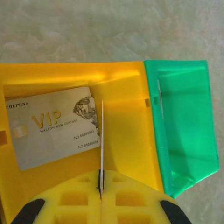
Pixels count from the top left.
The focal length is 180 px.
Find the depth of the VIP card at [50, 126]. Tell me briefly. The depth of the VIP card at [50, 126] is 6.4 inches.
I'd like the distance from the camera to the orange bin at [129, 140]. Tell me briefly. The estimated depth of the orange bin at [129, 140] from the camera is 6.7 inches.
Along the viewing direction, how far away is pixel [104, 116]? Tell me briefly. Pixel [104, 116] is at a depth of 7.5 inches.
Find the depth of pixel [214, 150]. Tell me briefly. From the lens, pixel [214, 150] is about 9.5 inches away.
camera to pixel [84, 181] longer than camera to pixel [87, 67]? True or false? False.
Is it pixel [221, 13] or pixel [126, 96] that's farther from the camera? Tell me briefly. Of pixel [221, 13] and pixel [126, 96], the one with the larger depth is pixel [221, 13].
